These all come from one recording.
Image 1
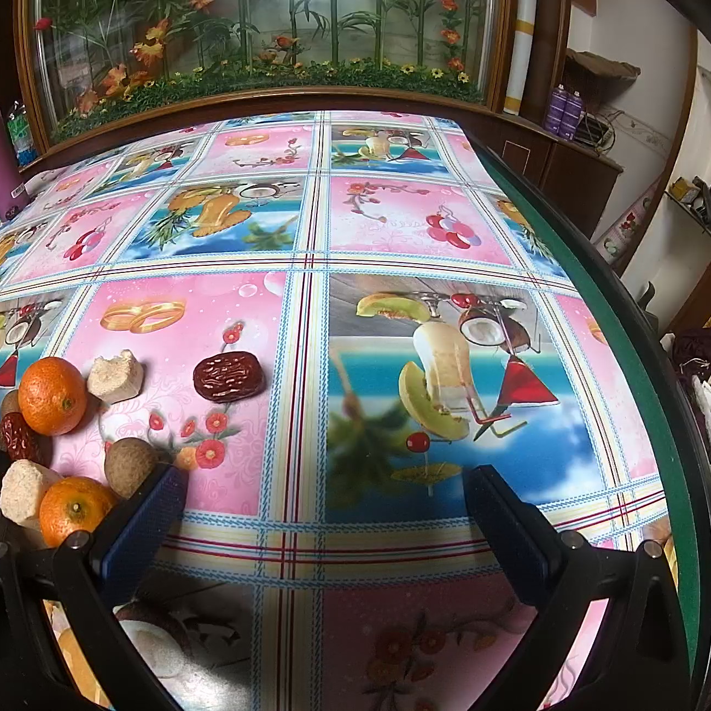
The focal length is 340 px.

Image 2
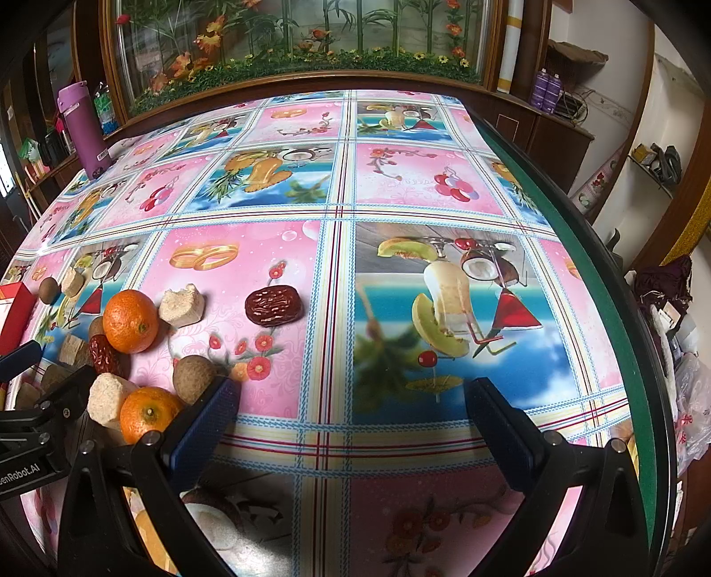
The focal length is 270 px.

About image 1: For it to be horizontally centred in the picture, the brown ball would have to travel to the right.
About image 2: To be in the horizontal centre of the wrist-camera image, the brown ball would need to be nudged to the right.
